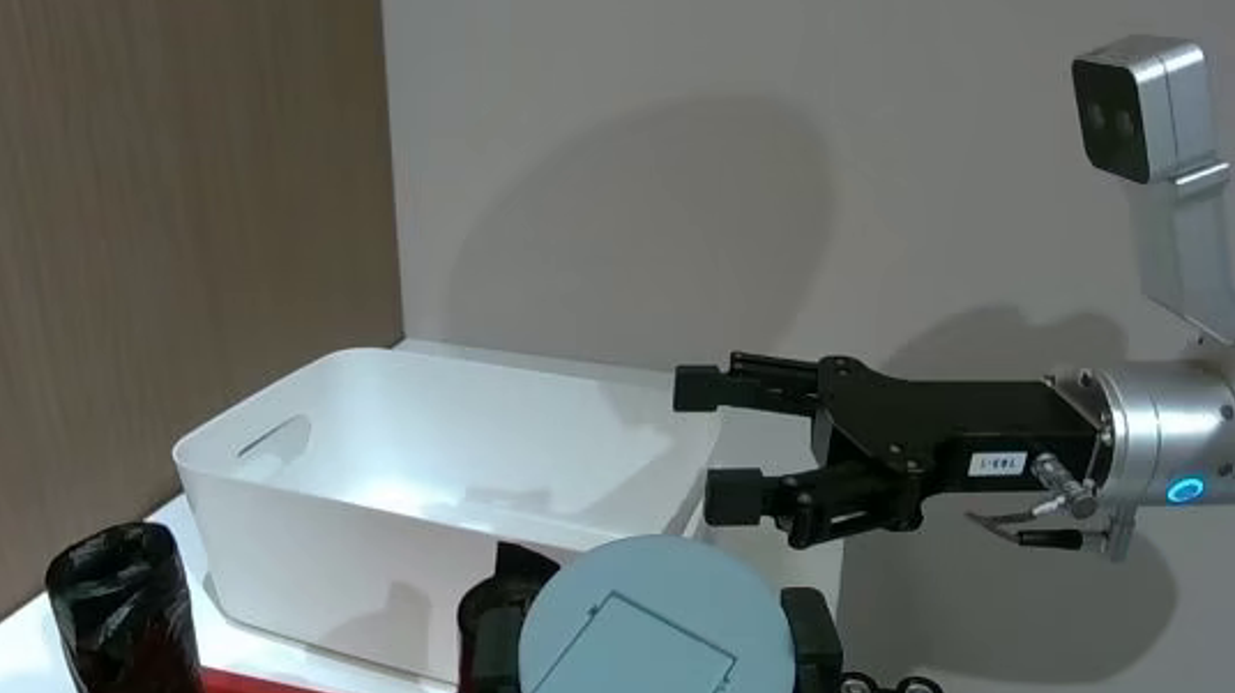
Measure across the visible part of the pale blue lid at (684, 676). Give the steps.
Actual size ≈ 4.8 cm
Edges: (524, 684), (793, 671)
Size in pixels = √((793 − 524)² + (684 − 671)²) = 269 px
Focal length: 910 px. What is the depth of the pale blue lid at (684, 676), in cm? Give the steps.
Distance from the camera = focal length × actual size / size in pixels = 910 × 4.8 / 269 = 16.2 cm
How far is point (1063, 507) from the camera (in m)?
0.319
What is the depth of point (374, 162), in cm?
91.3
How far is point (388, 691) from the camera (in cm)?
50.6
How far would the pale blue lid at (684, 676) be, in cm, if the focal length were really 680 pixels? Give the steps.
Distance from the camera = focal length × actual size / size in pixels = 680 × 4.8 / 269 = 12.1 cm
